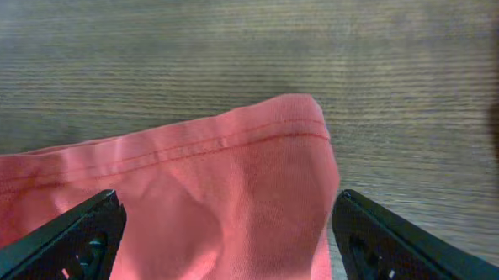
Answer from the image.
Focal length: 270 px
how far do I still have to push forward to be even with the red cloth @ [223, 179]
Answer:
About 41 millimetres.
